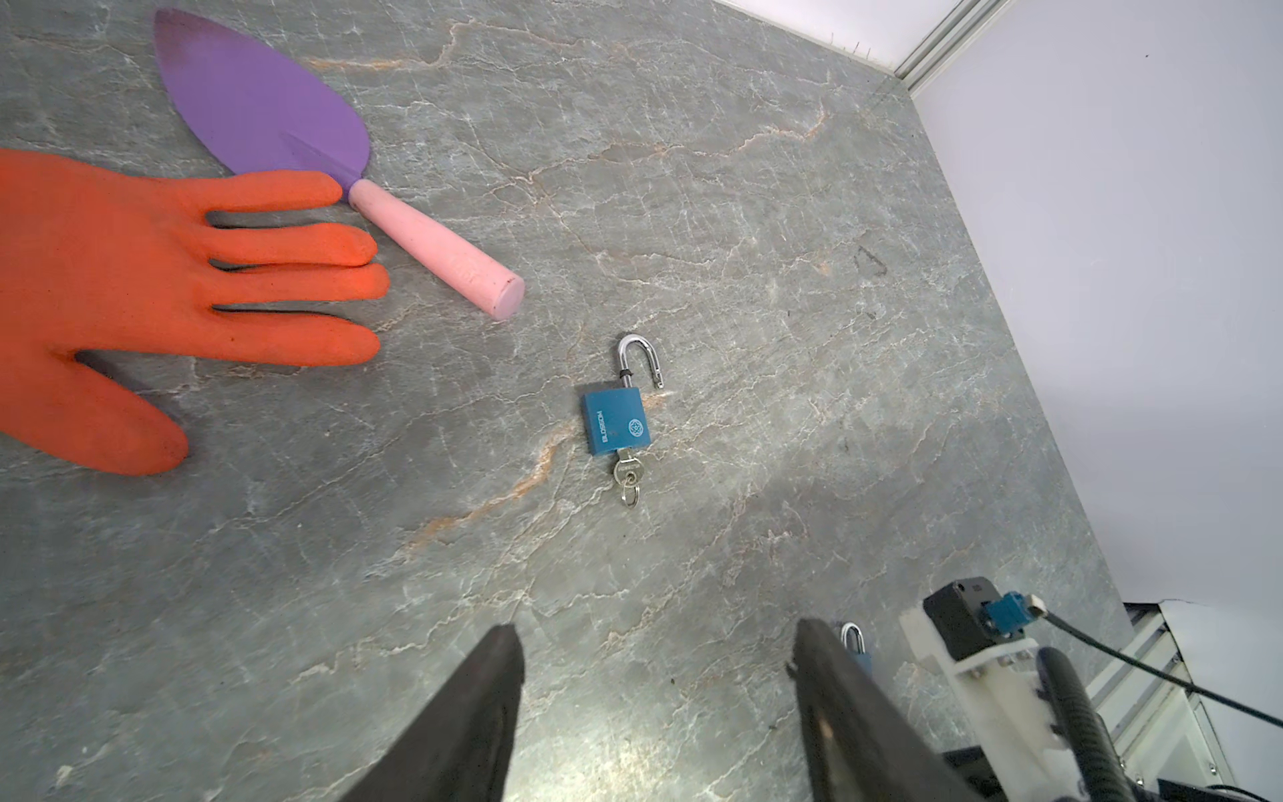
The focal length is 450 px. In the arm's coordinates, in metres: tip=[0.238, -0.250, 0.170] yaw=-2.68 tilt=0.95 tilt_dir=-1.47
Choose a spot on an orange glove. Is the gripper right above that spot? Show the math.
Orange glove: at (127, 302)
Where the gripper would land: (503, 623)
Offset right in the picture ~ -0.165 m
Offset up in the picture ~ 0.115 m
Picture right, in the arm's axes = (cos(yaw), sin(yaw)) = (cos(-2.68), sin(-2.68)) = (-0.895, -0.445)
Picture up, in the arm's axes = (-sin(yaw), cos(yaw)) = (0.445, -0.895)
Move = offset right * picture right + offset up * picture up = -0.165 * (-0.895, -0.445) + 0.115 * (0.445, -0.895) = (0.199, -0.029) m
Target = tip + move = (0.238, -0.250) + (0.199, -0.029) = (0.437, -0.279) m
Length of the move = sqrt(0.199**2 + (-0.029)**2) = 0.201 m
Lined up (within 0.02 m)? 0.201 >= 0.02, so no
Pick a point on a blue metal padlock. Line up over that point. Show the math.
Blue metal padlock: at (617, 424)
Where the gripper would land: (503, 623)
Offset right in the picture ~ 0.051 m
Offset up in the picture ~ 0.100 m
Picture right, in the arm's axes = (cos(yaw), sin(yaw)) = (cos(-2.68), sin(-2.68)) = (-0.895, -0.445)
Picture up, in the arm's axes = (-sin(yaw), cos(yaw)) = (0.445, -0.895)
Move = offset right * picture right + offset up * picture up = 0.051 * (-0.895, -0.445) + 0.100 * (0.445, -0.895) = (-0.001, -0.112) m
Target = tip + move = (0.238, -0.250) + (-0.001, -0.112) = (0.237, -0.362) m
Length of the move = sqrt((-0.001)**2 + (-0.112)**2) = 0.112 m
Lined up before moving (within 0.02 m)? 0.112 >= 0.02, so no
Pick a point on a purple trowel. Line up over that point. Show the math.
Purple trowel: at (260, 109)
Where the gripper would land: (503, 623)
Offset right in the picture ~ -0.155 m
Offset up in the picture ~ 0.232 m
Picture right, in the arm's axes = (cos(yaw), sin(yaw)) = (cos(-2.68), sin(-2.68)) = (-0.895, -0.445)
Picture up, in the arm's axes = (-sin(yaw), cos(yaw)) = (0.445, -0.895)
Move = offset right * picture right + offset up * picture up = -0.155 * (-0.895, -0.445) + 0.232 * (0.445, -0.895) = (0.242, -0.139) m
Target = tip + move = (0.238, -0.250) + (0.242, -0.139) = (0.480, -0.389) m
Length of the move = sqrt(0.242**2 + (-0.139)**2) = 0.279 m
Lined up before moving (within 0.02 m)? 0.279 >= 0.02, so no
